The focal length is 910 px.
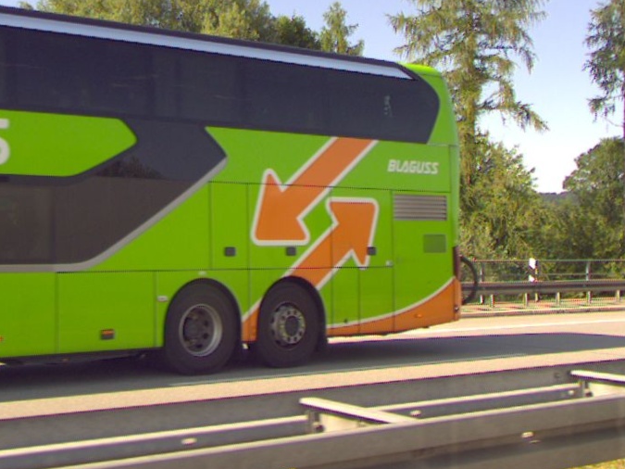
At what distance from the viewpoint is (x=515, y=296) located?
1455 cm

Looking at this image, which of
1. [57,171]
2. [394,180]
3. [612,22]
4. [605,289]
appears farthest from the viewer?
[612,22]

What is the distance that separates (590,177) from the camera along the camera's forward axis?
34491 mm

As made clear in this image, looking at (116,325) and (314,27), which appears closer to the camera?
(116,325)

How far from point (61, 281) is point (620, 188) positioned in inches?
1177

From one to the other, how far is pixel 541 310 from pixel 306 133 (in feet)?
36.3

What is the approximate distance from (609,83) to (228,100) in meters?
28.3

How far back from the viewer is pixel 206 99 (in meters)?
10.9

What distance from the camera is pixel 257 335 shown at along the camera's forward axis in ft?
38.6

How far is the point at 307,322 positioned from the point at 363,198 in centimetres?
181

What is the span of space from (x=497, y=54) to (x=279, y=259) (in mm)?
20305

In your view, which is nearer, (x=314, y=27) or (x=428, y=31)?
(x=428, y=31)

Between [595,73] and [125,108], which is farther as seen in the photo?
[595,73]

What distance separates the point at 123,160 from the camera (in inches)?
397

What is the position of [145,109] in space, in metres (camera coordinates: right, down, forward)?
(-1.89, -1.36, 10.21)

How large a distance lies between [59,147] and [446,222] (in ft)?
20.2

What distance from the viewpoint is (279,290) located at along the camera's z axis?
11612 mm

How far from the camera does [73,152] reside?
31.6ft

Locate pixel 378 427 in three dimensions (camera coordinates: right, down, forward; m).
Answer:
(0.23, 0.69, 3.50)

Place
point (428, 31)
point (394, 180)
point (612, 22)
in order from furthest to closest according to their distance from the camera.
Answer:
point (612, 22), point (428, 31), point (394, 180)

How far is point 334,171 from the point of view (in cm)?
1221

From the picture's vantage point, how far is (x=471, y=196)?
1401cm

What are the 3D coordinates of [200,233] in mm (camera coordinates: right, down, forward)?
(-1335, -14, 10773)
